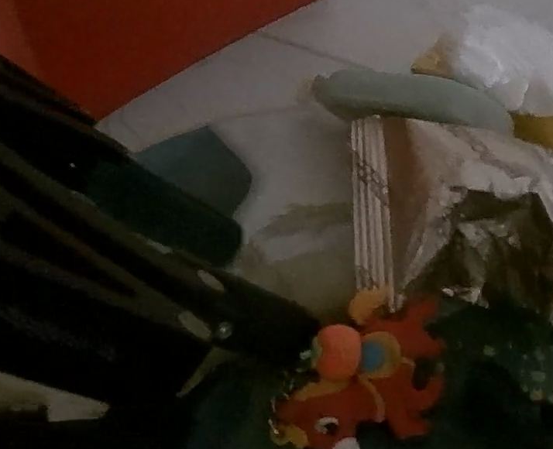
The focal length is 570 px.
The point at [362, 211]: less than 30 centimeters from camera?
Yes
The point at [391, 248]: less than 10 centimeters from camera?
No
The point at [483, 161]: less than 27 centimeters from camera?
Yes
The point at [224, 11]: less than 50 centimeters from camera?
Yes
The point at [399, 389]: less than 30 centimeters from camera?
Yes
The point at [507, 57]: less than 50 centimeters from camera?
Yes
